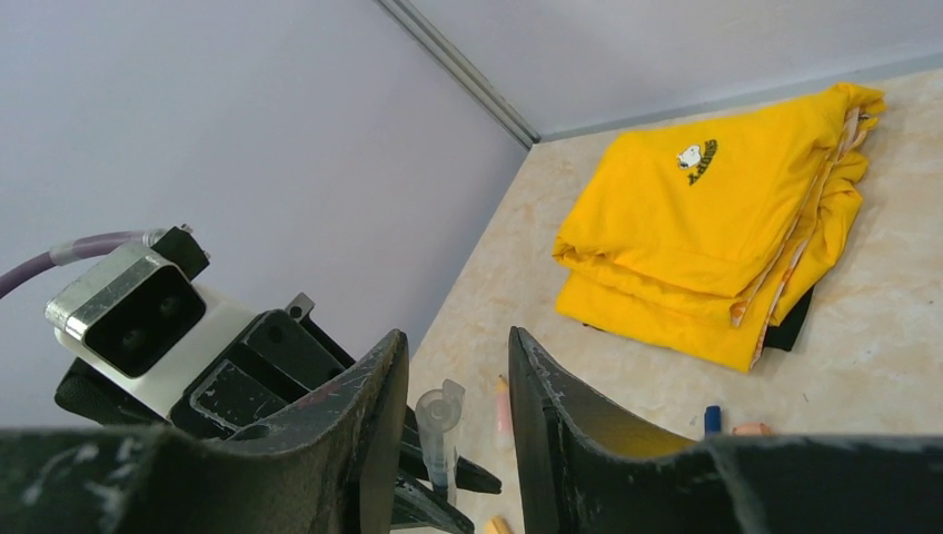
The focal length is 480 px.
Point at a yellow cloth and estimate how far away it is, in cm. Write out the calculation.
Pixel: (712, 217)
Endpoints: (599, 168), (843, 240)
Size in the image = √((843 − 599)² + (240 − 168)²) = 254 px
Real size ≈ 27.5 cm
Distance = focal length × real size ÷ size in the image = 480 × 27.5 ÷ 254 = 52.0 cm
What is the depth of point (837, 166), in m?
0.43
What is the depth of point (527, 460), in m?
0.10
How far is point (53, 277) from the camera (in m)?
0.62
